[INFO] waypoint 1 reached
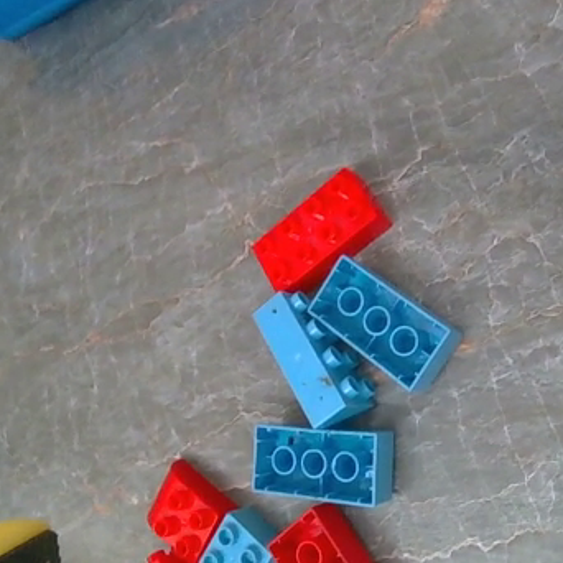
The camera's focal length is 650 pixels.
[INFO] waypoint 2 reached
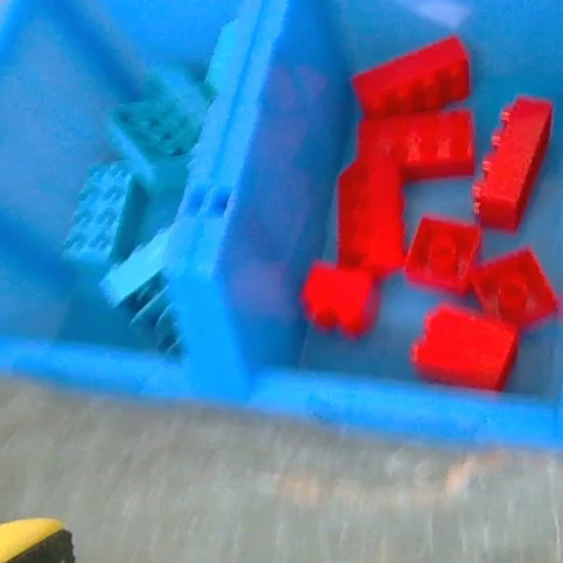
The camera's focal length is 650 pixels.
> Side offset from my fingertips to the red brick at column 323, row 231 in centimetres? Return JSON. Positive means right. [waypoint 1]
{"right_cm": -1.3}
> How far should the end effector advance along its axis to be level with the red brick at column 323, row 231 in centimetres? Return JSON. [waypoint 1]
{"value_cm": 22.3}
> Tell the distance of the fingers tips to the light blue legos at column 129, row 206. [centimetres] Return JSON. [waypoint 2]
{"value_cm": 33.0}
